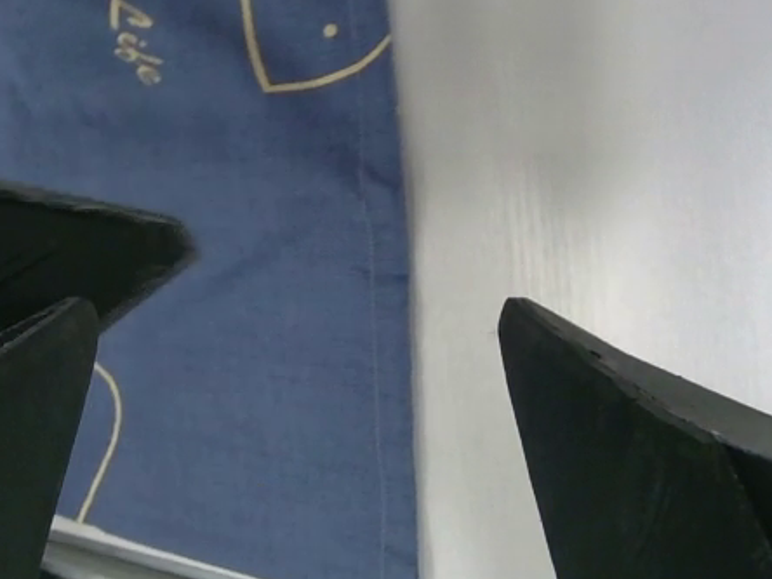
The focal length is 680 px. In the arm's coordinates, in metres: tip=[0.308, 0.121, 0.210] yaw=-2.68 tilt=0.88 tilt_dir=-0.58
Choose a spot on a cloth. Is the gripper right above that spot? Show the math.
Cloth: pixel (183, 61)
Where the gripper would land: (521, 207)
Offset right in the image ≈ -0.200 m
Offset up in the image ≈ 0.072 m
Image right, in the arm's axes = (cos(yaw), sin(yaw)) = (cos(-2.68), sin(-2.68)) = (-0.895, -0.445)
Image up, in the arm's axes = (-sin(yaw), cos(yaw)) = (0.445, -0.895)
Move = offset right · image right + offset up · image up = -0.200 · (-0.895, -0.445) + 0.072 · (0.445, -0.895) = (0.211, 0.025) m
New position = tip + move = (0.308, 0.121) + (0.211, 0.025) = (0.519, 0.146) m
Distance to move = √(0.211² + 0.025²) = 0.212 m
Lined up (within 0.02 m)? 0.212 ≥ 0.02, so no
